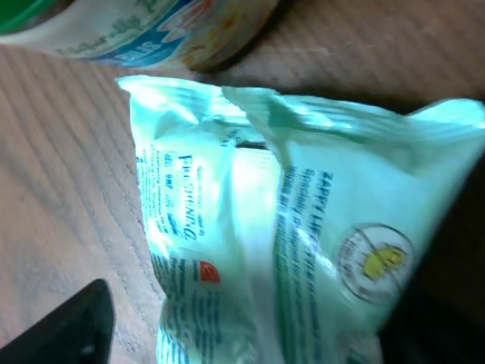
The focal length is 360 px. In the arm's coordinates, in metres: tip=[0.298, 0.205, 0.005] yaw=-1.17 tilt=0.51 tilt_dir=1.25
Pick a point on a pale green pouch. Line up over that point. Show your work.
Pale green pouch: pixel (293, 225)
Spot straight below the gripper: (232, 304)
Error right in the picture ~ 0.020 m
Error up in the picture ~ 0.027 m
Picture right, in the arm's axes = (cos(yaw), sin(yaw)) = (cos(-1.17), sin(-1.17)) = (0.390, -0.921)
Picture up, in the arm's axes = (-sin(yaw), cos(yaw)) = (0.921, 0.390)
Move = error right * picture right + error up * picture up = 0.020 * (0.390, -0.921) + 0.027 * (0.921, 0.390) = (0.033, -0.008) m
Target = tip + move = (0.298, 0.205) + (0.033, -0.008) = (0.331, 0.197) m
Length of the move = sqrt(0.033**2 + (-0.008)**2) = 0.034 m
Lined up to begin with (within 0.02 m)? 0.034 >= 0.02, so no
